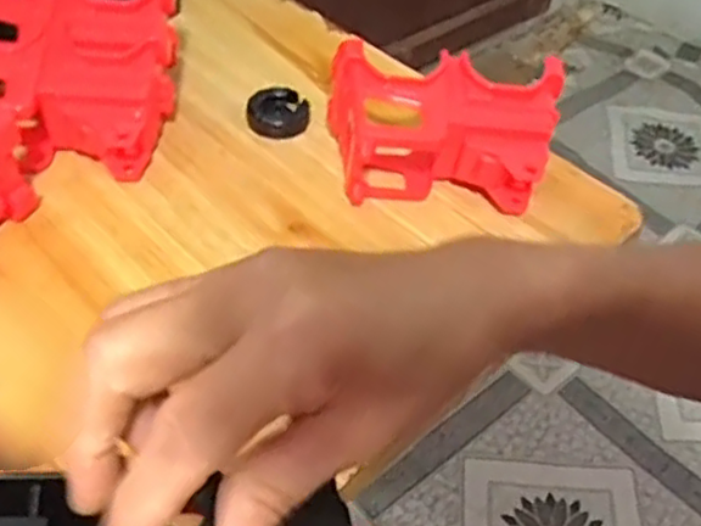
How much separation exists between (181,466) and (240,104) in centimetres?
44.2

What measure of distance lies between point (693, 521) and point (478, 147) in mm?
707

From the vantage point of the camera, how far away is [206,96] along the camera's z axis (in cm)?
61.1

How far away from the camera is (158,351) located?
0.668 ft

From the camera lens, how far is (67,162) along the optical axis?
1.791 ft

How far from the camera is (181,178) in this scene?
54.8 centimetres

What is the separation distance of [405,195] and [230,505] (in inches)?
14.40

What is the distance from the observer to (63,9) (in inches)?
20.91

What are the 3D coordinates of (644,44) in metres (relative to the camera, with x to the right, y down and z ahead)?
(0.633, -0.471, 1.746)

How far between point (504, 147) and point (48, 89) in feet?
0.96

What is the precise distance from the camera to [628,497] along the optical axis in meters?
1.01

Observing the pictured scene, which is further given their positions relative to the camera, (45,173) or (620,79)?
(620,79)

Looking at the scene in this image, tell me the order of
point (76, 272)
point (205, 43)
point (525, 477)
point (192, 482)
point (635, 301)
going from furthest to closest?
point (525, 477), point (205, 43), point (76, 272), point (635, 301), point (192, 482)

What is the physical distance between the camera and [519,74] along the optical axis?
1658 mm

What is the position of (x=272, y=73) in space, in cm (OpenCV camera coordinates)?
(-6.3, -15.1, 63.4)

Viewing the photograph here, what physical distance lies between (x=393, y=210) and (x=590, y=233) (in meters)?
0.14

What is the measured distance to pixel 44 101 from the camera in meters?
0.51

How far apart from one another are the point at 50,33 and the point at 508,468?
76.6 centimetres

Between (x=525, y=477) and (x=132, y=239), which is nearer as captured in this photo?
(x=132, y=239)

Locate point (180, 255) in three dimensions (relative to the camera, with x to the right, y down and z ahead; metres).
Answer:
(-0.107, -0.005, 0.499)

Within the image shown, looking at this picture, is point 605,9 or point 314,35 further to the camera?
point 605,9

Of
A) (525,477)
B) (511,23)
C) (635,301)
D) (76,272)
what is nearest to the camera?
(635,301)

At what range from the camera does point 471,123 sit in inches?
20.02
